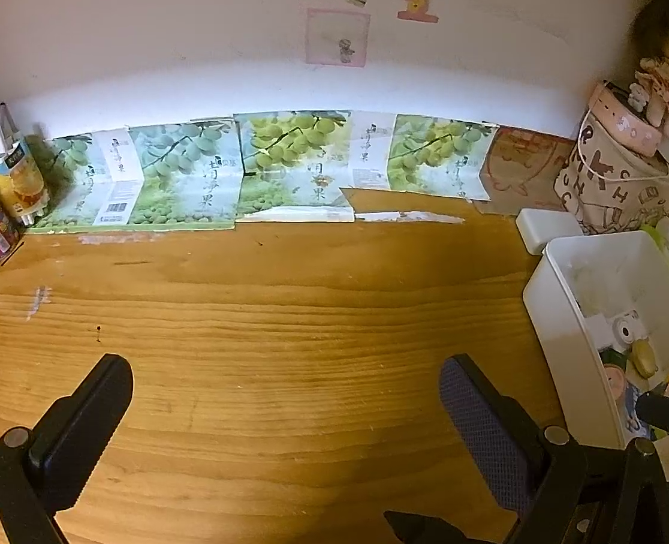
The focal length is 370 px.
**Question:** The spot at (233, 138) and the spot at (485, 499): which of them is farther from the lens?
**Answer:** The spot at (233, 138).

**Question:** Can you measure the spot at (356, 281) to the spot at (233, 138)? No need to be exact.
**Answer:** 250 mm.

**Question:** Depth-wise, the spot at (118, 206) or the spot at (352, 361): which comes first?
**Answer:** The spot at (352, 361).

**Question:** Find the depth of the spot at (515, 194). No need to be exact.
**Answer:** 531 mm.

**Question:** the depth at the spot at (36, 200)? No need to be exact.
**Answer:** 406 mm.

**Question:** The spot at (356, 281) is less than 1000 mm from camera, true?
**Answer:** Yep.

